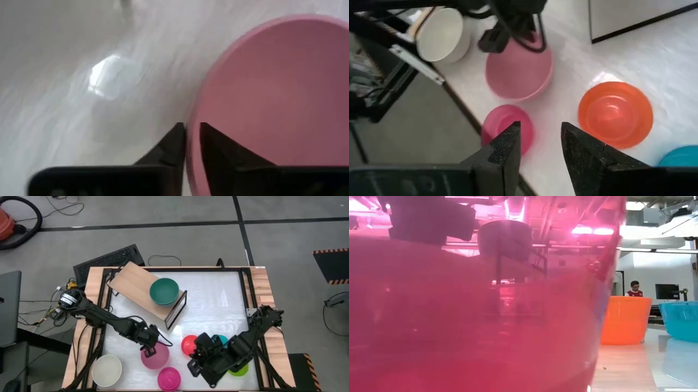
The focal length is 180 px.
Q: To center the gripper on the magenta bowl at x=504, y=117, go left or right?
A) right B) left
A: B)
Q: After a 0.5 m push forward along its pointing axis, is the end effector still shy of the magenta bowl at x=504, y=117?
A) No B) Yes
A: A)
